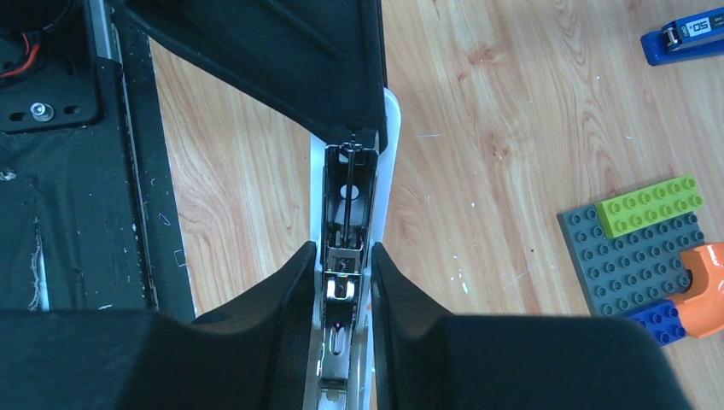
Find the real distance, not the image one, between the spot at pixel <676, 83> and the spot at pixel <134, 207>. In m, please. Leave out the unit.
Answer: 0.510
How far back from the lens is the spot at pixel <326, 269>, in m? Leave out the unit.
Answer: 0.127
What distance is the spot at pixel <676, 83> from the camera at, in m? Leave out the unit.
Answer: 0.362
